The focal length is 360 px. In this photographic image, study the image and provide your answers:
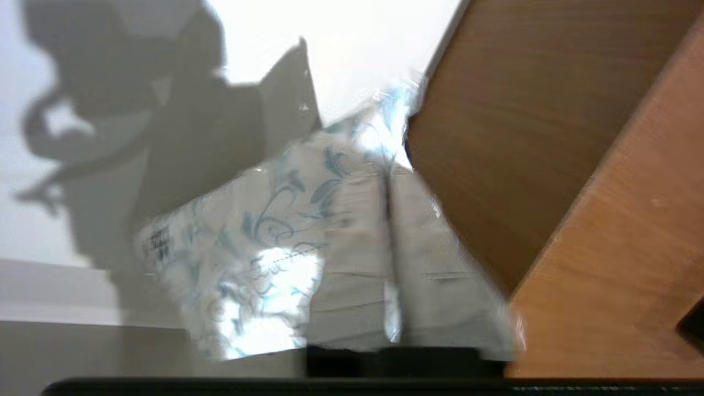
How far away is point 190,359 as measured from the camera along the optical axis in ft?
1.706

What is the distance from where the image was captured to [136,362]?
1.593 ft

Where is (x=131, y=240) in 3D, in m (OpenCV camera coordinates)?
(-0.283, 0.052, 0.450)

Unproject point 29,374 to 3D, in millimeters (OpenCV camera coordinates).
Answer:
(-387, 209, 421)

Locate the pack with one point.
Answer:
(248, 247)

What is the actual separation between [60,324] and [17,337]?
0.042 m

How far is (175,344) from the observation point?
0.528m

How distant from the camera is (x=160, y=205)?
44.1 cm

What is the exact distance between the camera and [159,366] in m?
0.495

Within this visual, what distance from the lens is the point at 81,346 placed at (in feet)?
1.530

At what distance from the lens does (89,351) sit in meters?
0.467

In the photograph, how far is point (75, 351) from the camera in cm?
45.9
